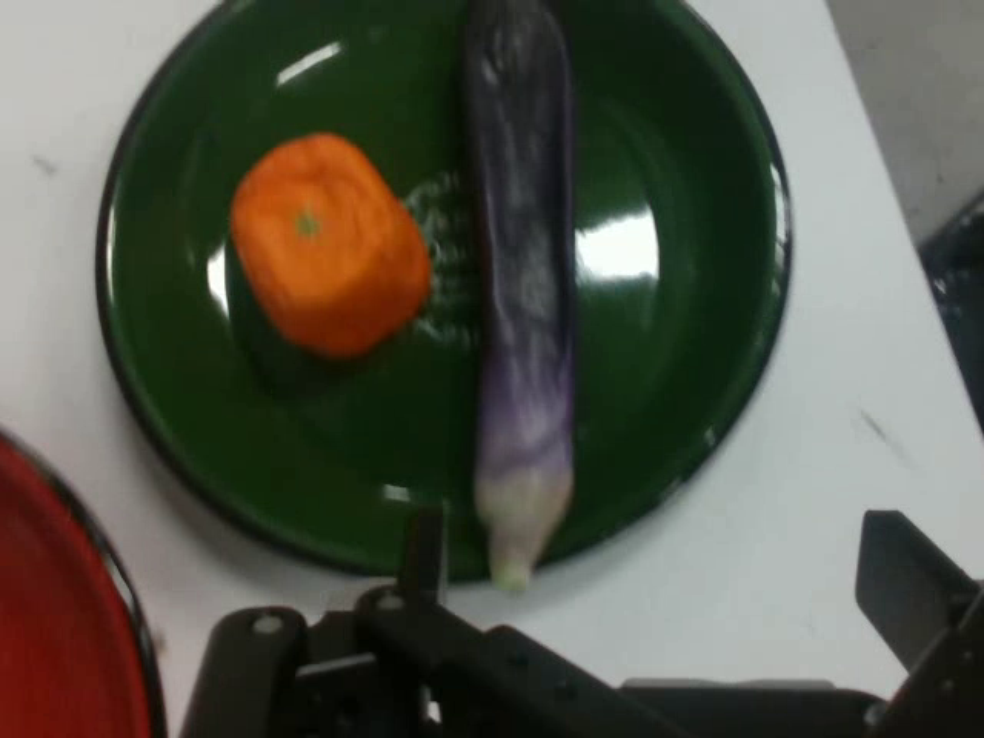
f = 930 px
Report the depth value at the green plate. In centimetres, please. Roughly is fine. Answer in JSON.
Answer: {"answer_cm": 33}
Looking at the orange fruit, how wide is it, in centimetres? Roughly is fine. Answer in JSON.
Answer: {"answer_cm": 5}
Find the depth of the eggplant. In centimetres, please. Roughly is fine. Answer in JSON.
Answer: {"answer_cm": 29}
